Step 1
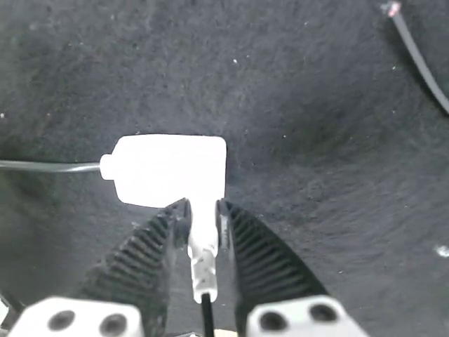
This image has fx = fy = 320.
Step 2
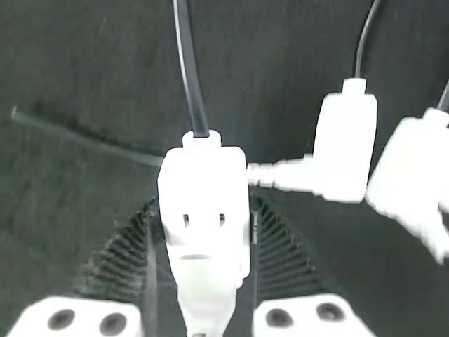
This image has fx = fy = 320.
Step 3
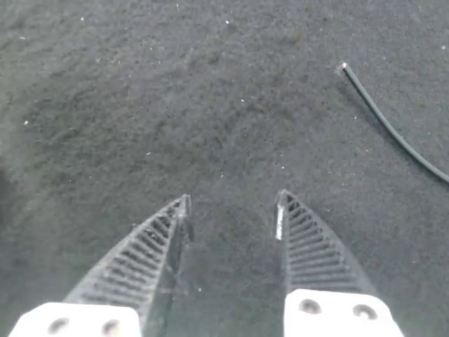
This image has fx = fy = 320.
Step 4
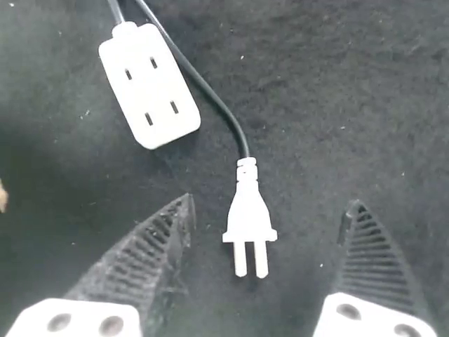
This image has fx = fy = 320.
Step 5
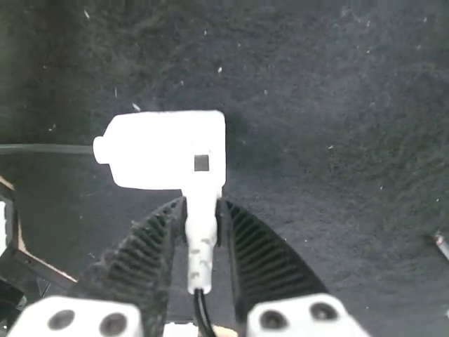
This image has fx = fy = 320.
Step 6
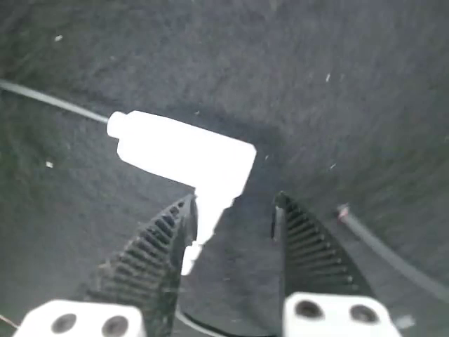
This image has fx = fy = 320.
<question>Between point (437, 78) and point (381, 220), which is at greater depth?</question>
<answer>point (381, 220)</answer>
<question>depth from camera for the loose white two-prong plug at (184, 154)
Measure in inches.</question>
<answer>5.3in</answer>
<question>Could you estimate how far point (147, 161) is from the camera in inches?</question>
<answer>5.6in</answer>
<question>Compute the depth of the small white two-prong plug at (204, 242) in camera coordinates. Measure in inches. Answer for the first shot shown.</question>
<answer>4.7in</answer>
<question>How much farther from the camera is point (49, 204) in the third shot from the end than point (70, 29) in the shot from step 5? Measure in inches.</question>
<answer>1.6in</answer>
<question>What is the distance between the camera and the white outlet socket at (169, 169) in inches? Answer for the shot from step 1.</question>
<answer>5.4in</answer>
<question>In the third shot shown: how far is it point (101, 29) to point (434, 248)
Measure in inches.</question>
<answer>7.9in</answer>
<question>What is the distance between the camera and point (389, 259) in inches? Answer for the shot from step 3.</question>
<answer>5.9in</answer>
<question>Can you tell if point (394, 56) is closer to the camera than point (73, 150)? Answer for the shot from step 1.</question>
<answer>yep</answer>
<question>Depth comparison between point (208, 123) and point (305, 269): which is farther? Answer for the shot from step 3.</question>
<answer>point (208, 123)</answer>
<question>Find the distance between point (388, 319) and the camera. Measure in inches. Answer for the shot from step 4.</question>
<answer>2.9in</answer>
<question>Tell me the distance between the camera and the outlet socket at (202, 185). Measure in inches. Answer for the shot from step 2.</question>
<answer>4.1in</answer>
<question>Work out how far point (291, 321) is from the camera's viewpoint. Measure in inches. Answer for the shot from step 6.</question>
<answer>2.8in</answer>
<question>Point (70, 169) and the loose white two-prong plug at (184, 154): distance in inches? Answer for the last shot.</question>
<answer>2.3in</answer>
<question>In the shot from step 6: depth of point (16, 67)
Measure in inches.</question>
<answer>5.1in</answer>
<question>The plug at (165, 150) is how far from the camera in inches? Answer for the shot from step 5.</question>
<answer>5.2in</answer>
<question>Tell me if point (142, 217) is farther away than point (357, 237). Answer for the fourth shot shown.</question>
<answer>yep</answer>
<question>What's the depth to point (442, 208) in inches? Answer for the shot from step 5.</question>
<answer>6.2in</answer>
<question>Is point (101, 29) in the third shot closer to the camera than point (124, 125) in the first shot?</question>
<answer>nope</answer>
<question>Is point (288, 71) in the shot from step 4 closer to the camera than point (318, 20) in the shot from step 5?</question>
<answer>nope</answer>
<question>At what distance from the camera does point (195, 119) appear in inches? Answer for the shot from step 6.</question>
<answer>5.4in</answer>
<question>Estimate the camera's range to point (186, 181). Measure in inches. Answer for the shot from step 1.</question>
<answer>5.5in</answer>
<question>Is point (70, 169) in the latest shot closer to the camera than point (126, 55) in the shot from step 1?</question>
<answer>nope</answer>
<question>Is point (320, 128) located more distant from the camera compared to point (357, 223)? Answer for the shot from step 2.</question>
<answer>nope</answer>
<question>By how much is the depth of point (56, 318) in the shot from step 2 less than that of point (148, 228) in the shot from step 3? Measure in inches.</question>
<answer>1.5in</answer>
